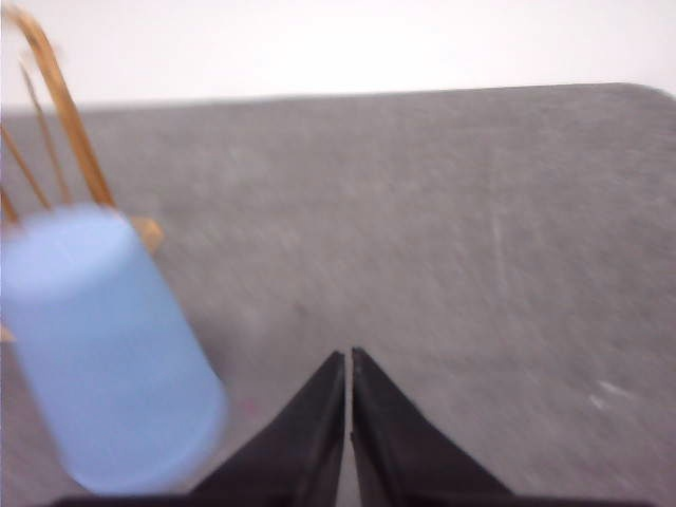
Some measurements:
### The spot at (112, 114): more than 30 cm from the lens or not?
yes

